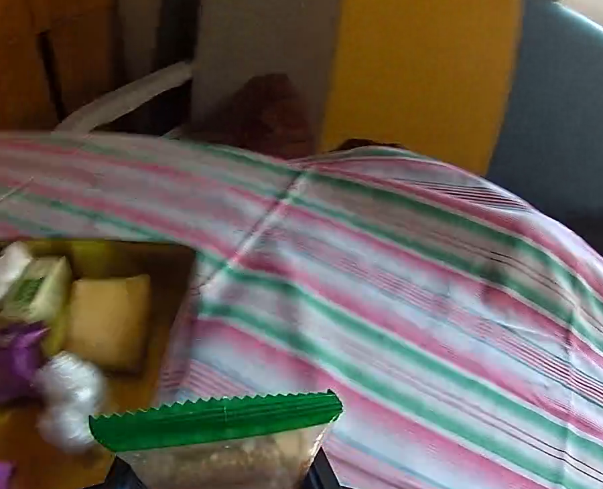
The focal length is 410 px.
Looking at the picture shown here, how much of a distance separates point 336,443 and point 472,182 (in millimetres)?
370

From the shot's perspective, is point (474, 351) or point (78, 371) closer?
point (78, 371)

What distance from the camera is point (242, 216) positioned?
0.455 metres

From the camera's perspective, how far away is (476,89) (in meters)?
0.828

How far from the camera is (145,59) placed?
104.7 centimetres

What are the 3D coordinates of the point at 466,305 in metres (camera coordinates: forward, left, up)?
(0.398, -0.170, -0.053)

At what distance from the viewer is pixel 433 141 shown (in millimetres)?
908

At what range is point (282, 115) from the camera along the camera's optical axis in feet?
3.130

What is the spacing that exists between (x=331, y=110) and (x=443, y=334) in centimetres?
70.2

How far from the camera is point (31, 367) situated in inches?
9.24

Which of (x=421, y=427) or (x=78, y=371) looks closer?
(x=78, y=371)

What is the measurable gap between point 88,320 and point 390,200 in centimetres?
35.3

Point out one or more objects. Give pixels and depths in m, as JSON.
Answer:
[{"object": "desk", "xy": [491, 332], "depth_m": 0.375}, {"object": "snack packet", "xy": [223, 466], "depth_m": 0.083}, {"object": "gold tray", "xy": [179, 285], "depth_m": 0.341}]

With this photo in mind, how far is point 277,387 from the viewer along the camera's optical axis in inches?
11.59

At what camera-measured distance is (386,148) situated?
0.563 meters

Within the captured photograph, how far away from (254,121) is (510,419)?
0.800 meters

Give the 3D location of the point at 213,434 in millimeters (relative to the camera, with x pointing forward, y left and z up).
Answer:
(77, 18, -39)

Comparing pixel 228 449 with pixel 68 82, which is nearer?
pixel 228 449
